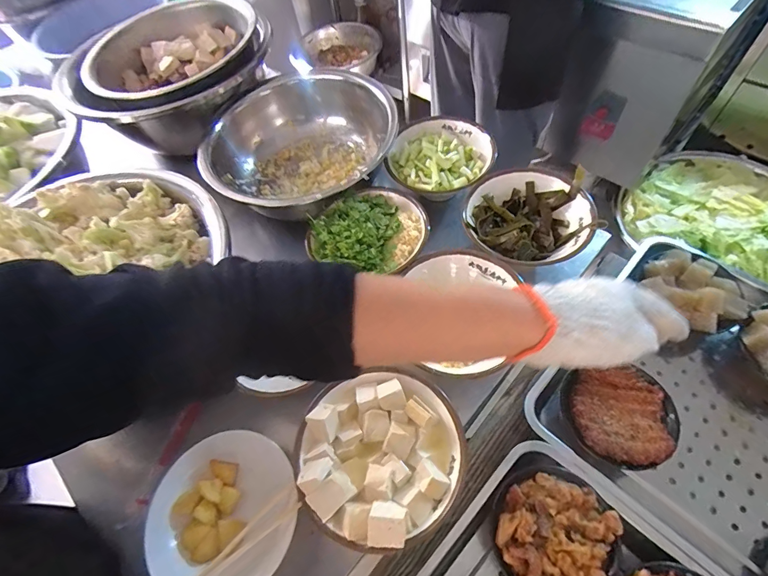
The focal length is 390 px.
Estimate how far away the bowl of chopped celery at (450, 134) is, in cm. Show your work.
Endpoints: (399, 132), (479, 179)
Real span ≈ 16.5 cm
Apparent span = sqrt((479 - 399)^2 + (179 - 132)^2) = 93 px
Depth = focal length * real span / apparent span = 390 * 16.5 / 93 = 69.2 cm
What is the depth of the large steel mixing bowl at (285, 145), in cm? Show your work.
Endpoints: (220, 194), (382, 84)
Real span ≈ 37.1 cm
Apparent span = sqrt((382 - 220)^2 + (194 - 84)^2) = 196 px
Depth = focal length * real span / apparent span = 390 * 37.1 / 196 = 73.8 cm
